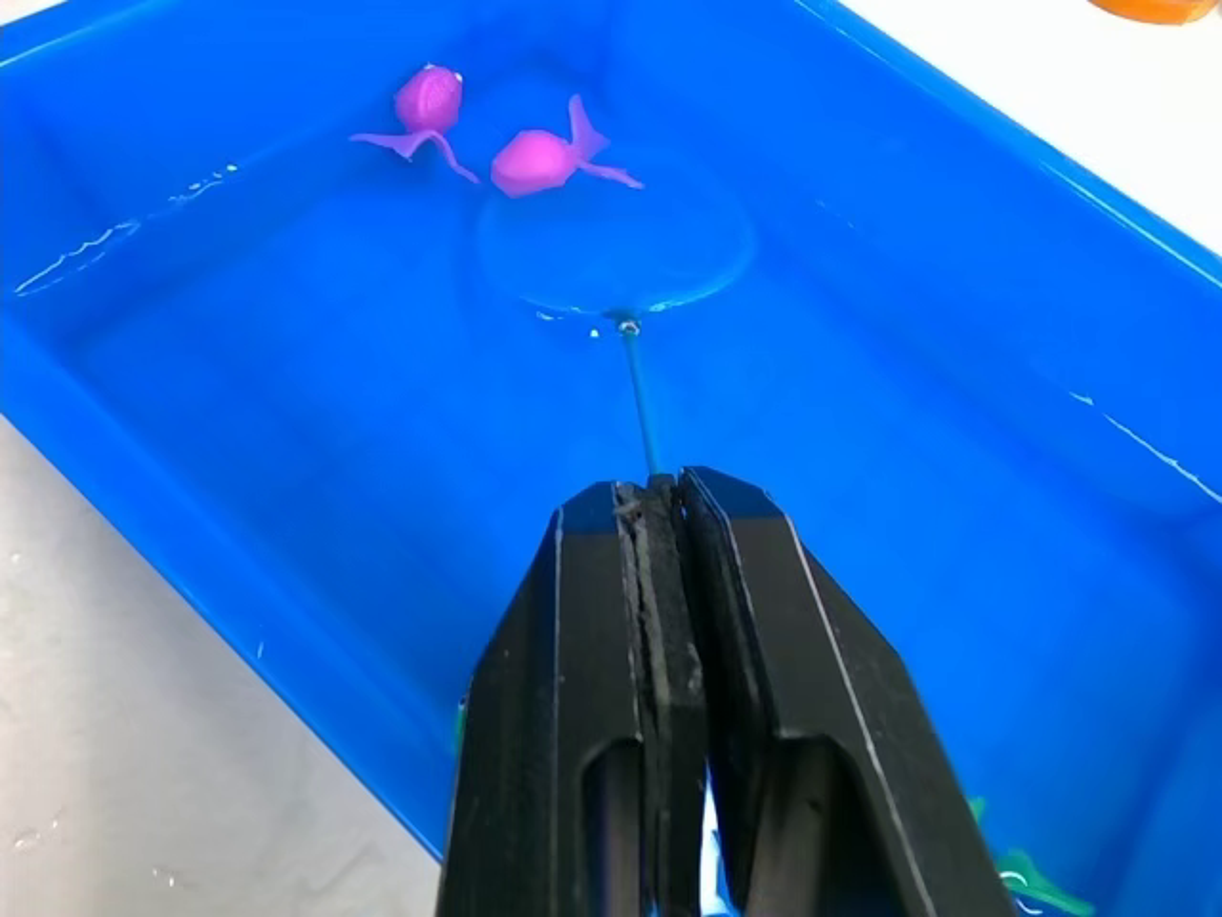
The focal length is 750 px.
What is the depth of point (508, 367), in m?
0.192
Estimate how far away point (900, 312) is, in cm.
21.7
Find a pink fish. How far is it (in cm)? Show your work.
Pixel: (430, 100)
Endpoints: (417, 150), (446, 67)
Apparent span = sqrt((446 - 417)^2 + (150 - 67)^2) = 88 px
True span: about 2.5 cm
Distance from the camera = focal length * true span / apparent span = 750 * 2.5 / 88 = 21.3 cm
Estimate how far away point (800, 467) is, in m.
0.198
